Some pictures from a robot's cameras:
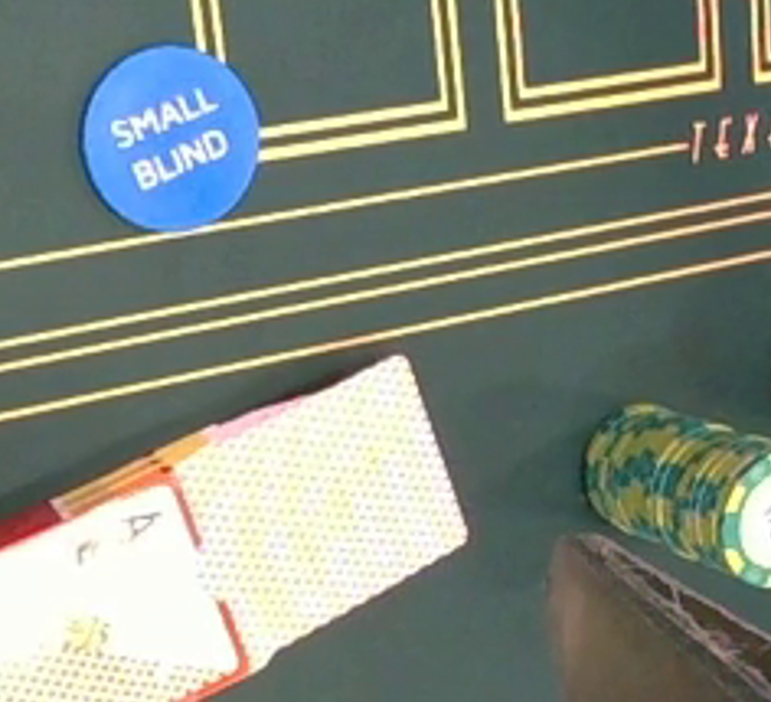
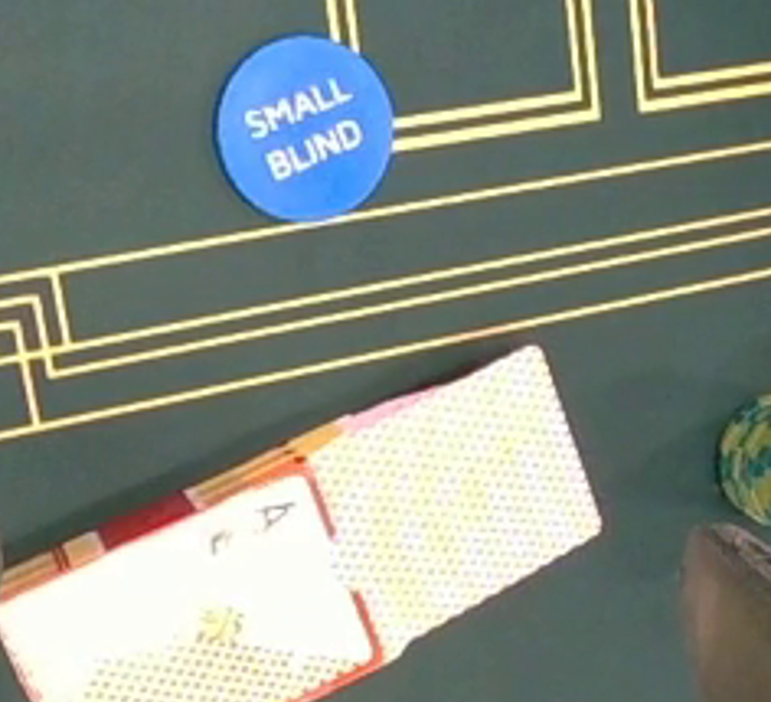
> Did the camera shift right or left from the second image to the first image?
right
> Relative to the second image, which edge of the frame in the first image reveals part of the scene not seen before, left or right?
right
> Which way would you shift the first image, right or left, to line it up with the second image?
right
